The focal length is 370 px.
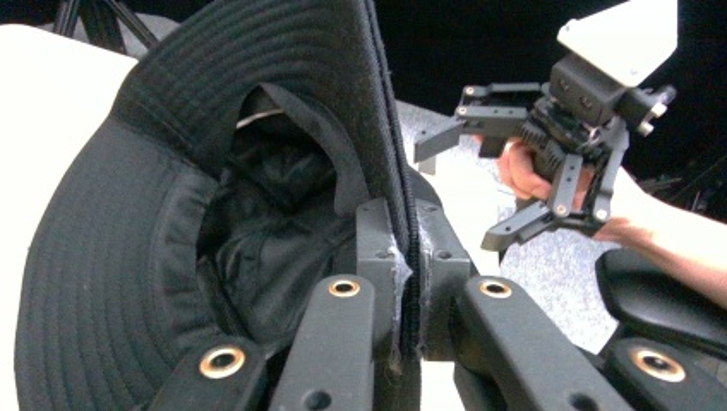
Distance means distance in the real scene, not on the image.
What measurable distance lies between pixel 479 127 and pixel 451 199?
0.475ft

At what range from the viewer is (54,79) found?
1.295ft

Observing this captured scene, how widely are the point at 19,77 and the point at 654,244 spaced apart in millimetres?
632

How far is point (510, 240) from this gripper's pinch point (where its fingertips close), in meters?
0.13

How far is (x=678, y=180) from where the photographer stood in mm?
1176

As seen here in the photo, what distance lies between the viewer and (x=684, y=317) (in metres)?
0.35

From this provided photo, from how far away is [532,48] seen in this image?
118.8 cm

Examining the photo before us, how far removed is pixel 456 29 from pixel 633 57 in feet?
3.67

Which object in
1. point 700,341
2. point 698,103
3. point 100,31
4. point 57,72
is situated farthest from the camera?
point 100,31

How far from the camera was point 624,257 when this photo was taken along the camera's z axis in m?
0.40

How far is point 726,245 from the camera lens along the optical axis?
0.32 m

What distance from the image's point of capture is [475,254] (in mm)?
362

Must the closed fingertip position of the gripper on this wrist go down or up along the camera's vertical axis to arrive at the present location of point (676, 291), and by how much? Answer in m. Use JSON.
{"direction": "down", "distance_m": 0.078}

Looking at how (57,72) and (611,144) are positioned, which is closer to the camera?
(611,144)

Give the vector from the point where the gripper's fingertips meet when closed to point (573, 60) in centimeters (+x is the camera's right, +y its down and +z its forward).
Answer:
(12.4, -10.0, 12.1)

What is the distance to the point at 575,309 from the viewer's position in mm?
1202

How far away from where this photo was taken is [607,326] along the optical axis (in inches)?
46.71

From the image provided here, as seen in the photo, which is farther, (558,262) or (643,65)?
(558,262)

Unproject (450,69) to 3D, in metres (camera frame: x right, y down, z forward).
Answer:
(0.303, -0.480, 1.305)

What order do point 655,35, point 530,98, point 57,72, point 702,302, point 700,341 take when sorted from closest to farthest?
point 655,35 < point 530,98 < point 700,341 < point 702,302 < point 57,72

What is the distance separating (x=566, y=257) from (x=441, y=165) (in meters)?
1.13

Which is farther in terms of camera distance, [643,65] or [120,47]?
[120,47]

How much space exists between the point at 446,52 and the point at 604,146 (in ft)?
3.75

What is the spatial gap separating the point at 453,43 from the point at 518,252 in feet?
2.46

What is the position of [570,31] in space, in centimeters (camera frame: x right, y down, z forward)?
(12.5, -10.6, 22.3)

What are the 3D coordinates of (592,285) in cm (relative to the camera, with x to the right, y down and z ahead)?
(79.3, 27.6, 128.3)

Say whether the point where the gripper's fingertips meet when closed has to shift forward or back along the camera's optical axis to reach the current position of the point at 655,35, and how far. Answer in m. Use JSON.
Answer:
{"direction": "forward", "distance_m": 0.089}
